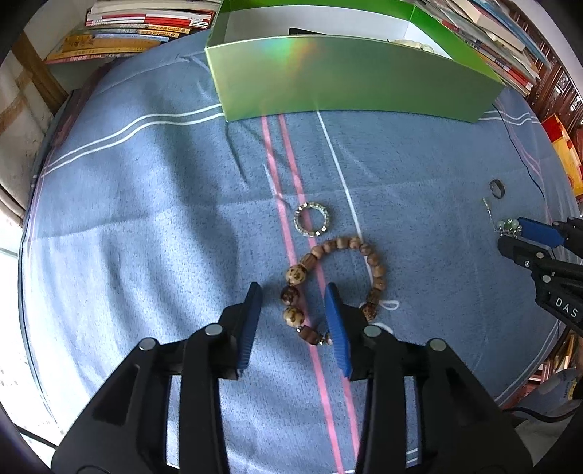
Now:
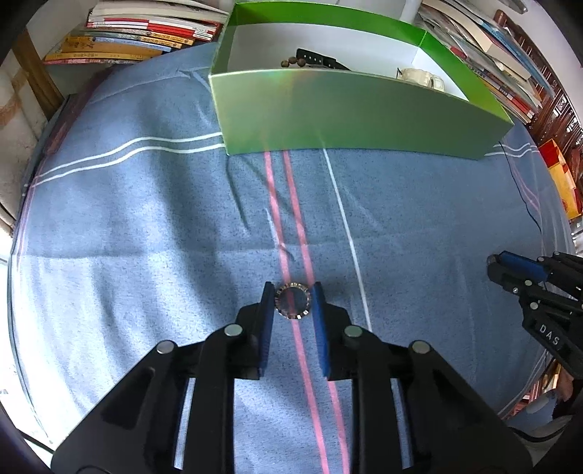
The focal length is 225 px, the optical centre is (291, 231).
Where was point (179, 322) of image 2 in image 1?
[181, 276]
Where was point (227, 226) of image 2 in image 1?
[228, 182]
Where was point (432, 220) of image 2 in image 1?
[428, 174]
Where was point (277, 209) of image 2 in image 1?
[274, 164]
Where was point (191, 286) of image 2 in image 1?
[194, 238]
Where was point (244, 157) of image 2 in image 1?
[243, 122]
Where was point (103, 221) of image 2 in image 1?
[111, 192]
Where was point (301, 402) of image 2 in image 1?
[303, 353]
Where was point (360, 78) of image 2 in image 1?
[342, 41]
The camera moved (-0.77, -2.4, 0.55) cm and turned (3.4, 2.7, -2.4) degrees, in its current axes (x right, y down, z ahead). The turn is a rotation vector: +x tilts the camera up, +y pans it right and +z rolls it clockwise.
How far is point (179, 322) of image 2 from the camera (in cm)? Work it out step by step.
Same point in image 1: (181, 276)
Lens distortion: too large to triangulate
Depth ≈ 11.9 cm
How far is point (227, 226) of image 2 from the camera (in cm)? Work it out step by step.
Same point in image 1: (228, 182)
Lens distortion: small
Without the rotation = (228, 182) rotated by (-3.4, -2.7, 2.4) degrees = (219, 192)
Disparity in y = 192 - 226 = -34 px
Pixels from centre = 192 - 231 = -39 px
Depth = (focal length × move down - pixels from centre × move ahead) / disparity = (225 × (-2.4) - (-39) × 0.55) / (-34) = (-540 - (-21.45)) / (-34) = -518.55 / (-34) = 15.3 cm
